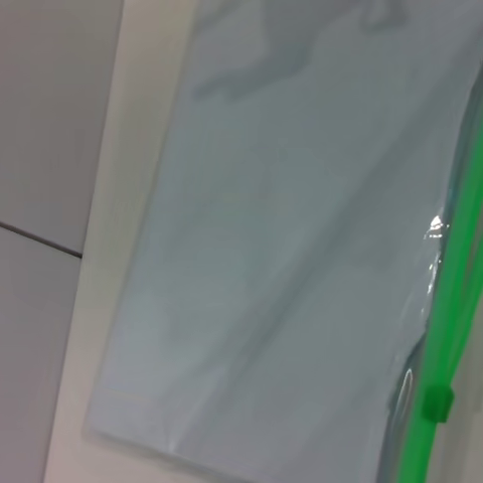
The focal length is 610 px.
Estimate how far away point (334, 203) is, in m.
0.321
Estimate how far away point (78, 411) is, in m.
0.395
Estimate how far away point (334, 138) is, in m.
0.335
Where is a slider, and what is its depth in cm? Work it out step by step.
Position in the image: (437, 405)
Endpoints: (435, 423), (440, 384)
Apparent span = √((440 - 435)² + (423 - 384)²) = 39 px
Real span ≈ 1.6 cm
Distance from the camera = focal length · real span / apparent span = 610 · 1.6 / 39 = 25.0 cm
